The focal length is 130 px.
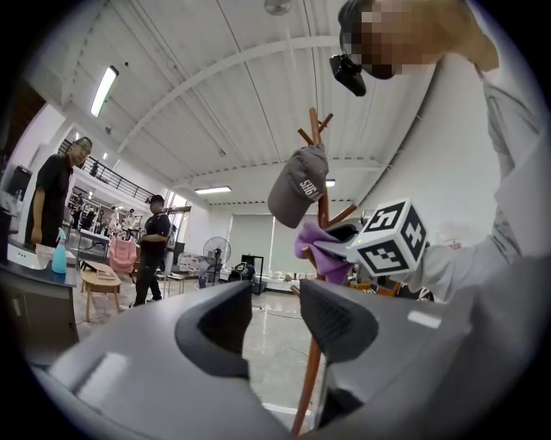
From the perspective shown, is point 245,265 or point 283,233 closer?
point 245,265

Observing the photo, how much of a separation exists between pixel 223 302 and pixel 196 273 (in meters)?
4.579

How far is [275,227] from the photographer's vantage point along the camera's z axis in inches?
167.35

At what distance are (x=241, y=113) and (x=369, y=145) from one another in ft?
6.866

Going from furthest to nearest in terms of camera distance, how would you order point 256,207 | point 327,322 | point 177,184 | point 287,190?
point 256,207
point 177,184
point 287,190
point 327,322

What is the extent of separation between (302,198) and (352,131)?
2.112m

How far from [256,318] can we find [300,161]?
91.51 inches

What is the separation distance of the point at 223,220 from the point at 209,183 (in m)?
1.655

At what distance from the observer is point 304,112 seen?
142.3cm

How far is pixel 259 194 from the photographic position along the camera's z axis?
12.762ft

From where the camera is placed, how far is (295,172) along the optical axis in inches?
11.50

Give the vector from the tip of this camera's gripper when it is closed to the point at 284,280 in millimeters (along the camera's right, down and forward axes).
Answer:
(189, 1763, 3443)

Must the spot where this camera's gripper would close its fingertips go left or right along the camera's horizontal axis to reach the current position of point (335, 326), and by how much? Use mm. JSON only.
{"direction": "right", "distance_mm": 29}

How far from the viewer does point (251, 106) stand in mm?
1393

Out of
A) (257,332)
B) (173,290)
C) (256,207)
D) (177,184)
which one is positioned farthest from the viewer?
(256,207)

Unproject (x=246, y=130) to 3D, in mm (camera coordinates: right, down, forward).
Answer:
(-485, -1383, 1769)

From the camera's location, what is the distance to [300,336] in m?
1.373

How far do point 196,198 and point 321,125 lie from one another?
4.764 meters

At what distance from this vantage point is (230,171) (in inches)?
109.41

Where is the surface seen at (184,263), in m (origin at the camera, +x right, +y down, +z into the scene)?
(-2.894, 1.406, 3.413)

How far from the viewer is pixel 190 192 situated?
3.834m

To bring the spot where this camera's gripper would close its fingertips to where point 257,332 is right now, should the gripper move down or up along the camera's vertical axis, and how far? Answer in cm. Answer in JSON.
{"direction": "down", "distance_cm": 145.6}

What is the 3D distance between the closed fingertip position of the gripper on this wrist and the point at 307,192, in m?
0.217

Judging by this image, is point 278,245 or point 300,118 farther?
point 278,245

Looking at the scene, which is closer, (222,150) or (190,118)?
(190,118)

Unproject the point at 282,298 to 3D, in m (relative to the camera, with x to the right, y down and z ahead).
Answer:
(0.127, 2.023, 2.951)

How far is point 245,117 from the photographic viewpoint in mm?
1549
